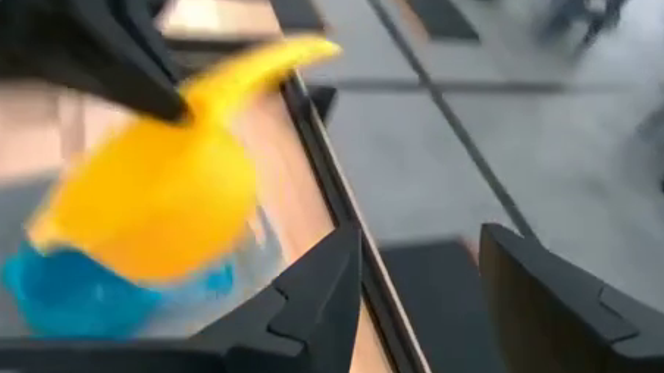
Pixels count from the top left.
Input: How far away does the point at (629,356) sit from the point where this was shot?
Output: 0.05 m
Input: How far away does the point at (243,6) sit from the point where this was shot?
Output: 0.68 m
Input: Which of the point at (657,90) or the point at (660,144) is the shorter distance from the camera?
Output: the point at (660,144)
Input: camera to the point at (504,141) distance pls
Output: 2.21 m
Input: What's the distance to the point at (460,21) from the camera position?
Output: 2.86 m
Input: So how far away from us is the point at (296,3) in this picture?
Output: 2.35 m
